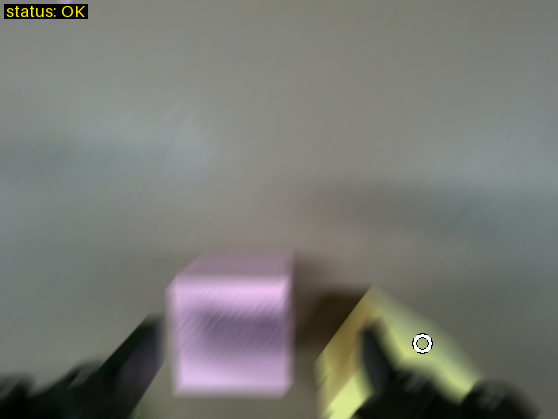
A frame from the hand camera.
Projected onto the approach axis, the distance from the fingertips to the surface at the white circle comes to 1.8 cm.
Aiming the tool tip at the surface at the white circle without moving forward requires 8.7 cm right and 1.0 cm down.
